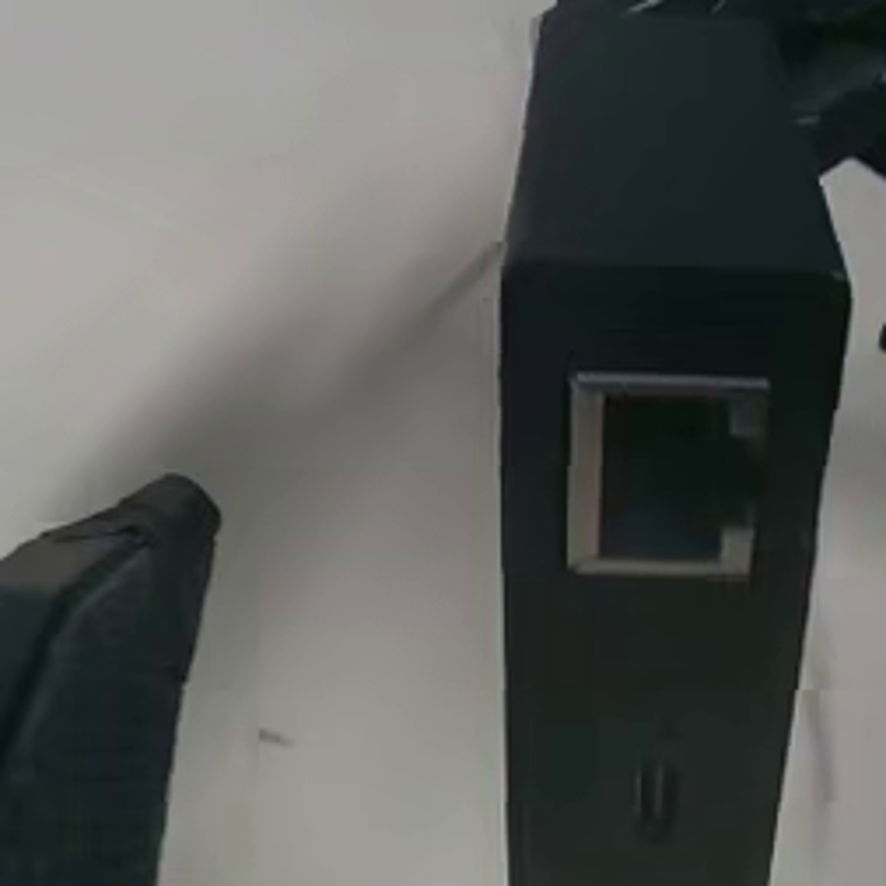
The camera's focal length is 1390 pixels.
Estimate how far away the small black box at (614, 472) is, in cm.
8.3
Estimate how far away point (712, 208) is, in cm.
8.7
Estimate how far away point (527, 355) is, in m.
0.08
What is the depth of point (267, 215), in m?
0.34
